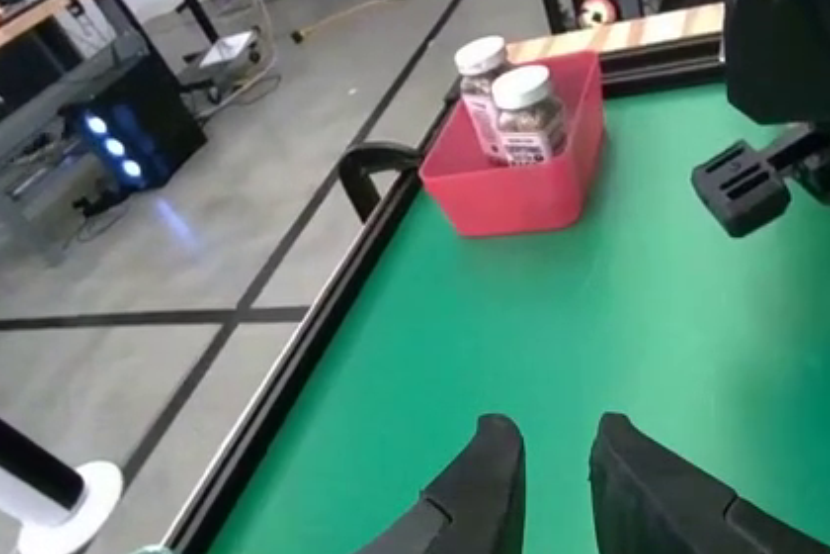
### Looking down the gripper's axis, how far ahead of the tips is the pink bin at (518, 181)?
0.414 metres

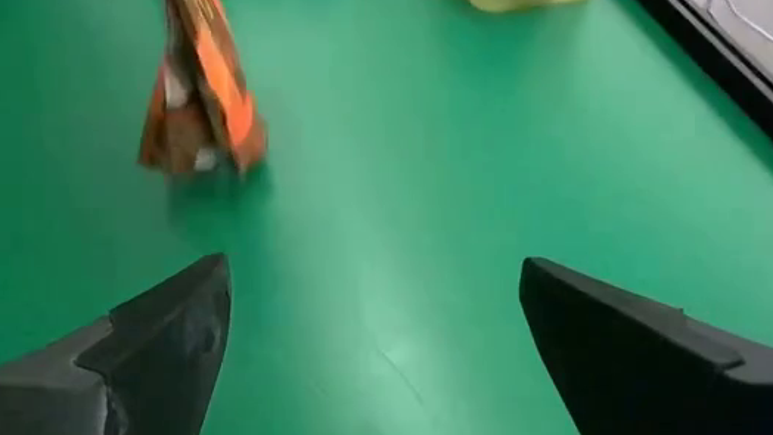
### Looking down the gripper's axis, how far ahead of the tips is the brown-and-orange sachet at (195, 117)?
0.138 metres

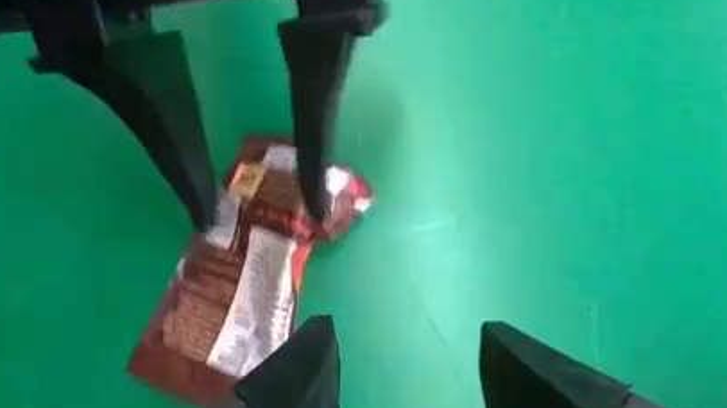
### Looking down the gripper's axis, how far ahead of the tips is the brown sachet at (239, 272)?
0.140 metres

